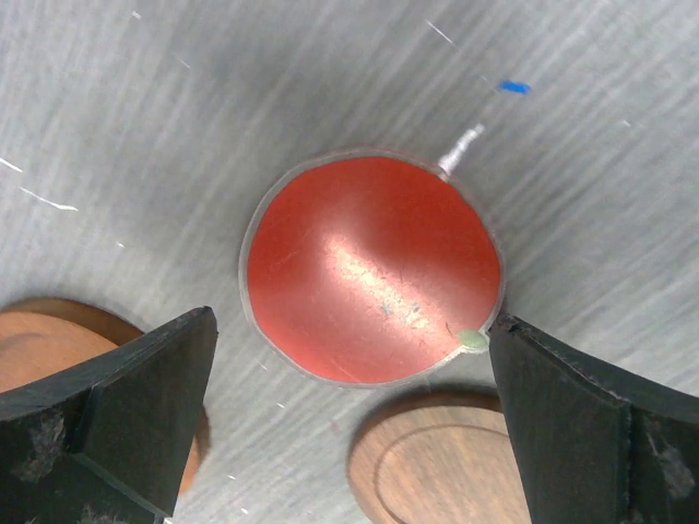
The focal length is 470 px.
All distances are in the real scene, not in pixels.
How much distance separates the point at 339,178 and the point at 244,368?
0.088 meters

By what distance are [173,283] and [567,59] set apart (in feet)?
0.462

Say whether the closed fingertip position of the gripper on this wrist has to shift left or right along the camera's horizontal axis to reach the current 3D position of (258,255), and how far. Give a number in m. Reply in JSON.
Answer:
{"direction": "left", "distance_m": 0.030}

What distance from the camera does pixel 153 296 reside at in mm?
174

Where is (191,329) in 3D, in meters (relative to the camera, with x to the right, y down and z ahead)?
(-0.044, 0.019, 0.131)

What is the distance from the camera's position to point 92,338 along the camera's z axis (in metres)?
0.176

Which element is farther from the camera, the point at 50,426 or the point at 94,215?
the point at 94,215

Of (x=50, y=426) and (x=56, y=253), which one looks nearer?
(x=50, y=426)

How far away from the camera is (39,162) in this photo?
0.158 m

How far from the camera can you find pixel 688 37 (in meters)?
0.105

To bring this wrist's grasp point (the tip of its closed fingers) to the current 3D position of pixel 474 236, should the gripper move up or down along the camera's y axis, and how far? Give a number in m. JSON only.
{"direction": "up", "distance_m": 0.027}

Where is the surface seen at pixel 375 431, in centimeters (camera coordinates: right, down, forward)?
(0.9, 6.2, 17.2)

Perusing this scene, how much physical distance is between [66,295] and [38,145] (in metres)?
0.059

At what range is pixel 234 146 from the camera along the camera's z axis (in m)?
0.141

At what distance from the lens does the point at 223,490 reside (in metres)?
0.220

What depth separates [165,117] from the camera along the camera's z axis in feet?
0.464

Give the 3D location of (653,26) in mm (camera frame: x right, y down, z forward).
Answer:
(70, -54, 106)

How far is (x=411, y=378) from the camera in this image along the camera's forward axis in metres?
0.166

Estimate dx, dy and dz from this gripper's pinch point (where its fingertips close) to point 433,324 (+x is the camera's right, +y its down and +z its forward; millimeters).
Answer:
(27, 0, 2)

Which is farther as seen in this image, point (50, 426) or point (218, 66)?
point (218, 66)

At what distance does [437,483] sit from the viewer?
0.178 meters

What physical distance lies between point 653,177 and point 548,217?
0.090ft

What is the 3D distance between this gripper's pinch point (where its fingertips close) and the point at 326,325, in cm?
1.2

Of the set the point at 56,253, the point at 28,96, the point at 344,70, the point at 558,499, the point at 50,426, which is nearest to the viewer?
the point at 50,426

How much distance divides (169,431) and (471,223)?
9.7cm

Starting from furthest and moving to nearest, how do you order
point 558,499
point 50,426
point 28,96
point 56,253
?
1. point 56,253
2. point 28,96
3. point 558,499
4. point 50,426

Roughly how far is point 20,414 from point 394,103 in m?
0.105
